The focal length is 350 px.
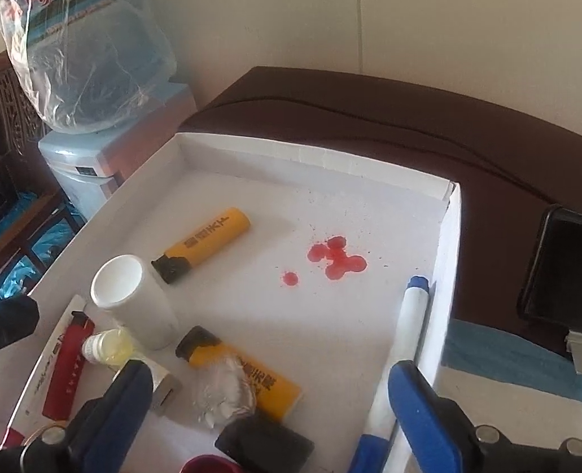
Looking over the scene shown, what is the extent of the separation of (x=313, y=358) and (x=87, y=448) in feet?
0.487

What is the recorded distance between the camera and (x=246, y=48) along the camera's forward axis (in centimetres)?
53.4

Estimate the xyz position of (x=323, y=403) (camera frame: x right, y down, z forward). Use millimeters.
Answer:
(19, 90, 173)

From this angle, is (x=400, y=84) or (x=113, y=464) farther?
(x=400, y=84)

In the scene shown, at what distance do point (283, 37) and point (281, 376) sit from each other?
510mm

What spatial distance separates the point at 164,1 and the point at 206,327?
60.1cm

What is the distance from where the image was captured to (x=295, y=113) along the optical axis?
0.381 metres

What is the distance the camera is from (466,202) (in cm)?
26.7

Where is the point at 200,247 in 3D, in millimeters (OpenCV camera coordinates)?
(-65, 7, 242)

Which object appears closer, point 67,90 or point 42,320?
point 42,320

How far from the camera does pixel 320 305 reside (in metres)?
0.215

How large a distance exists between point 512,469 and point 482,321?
6.36 inches

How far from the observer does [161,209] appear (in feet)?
0.956

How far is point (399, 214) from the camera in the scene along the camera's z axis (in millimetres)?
258

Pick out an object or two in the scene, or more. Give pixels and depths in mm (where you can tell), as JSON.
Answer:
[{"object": "blue-capped marker", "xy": [381, 402]}, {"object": "cloth", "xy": [526, 394], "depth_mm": 159}, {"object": "white tray", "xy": [183, 150], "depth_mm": 310}, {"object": "white bottle", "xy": [138, 301], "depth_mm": 166}, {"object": "black block", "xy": [265, 444], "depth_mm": 143}]

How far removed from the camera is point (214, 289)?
9.06 inches

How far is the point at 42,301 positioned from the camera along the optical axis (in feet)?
0.656

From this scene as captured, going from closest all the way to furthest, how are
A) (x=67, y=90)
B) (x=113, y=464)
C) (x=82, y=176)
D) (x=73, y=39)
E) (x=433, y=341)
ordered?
(x=113, y=464) → (x=433, y=341) → (x=73, y=39) → (x=67, y=90) → (x=82, y=176)
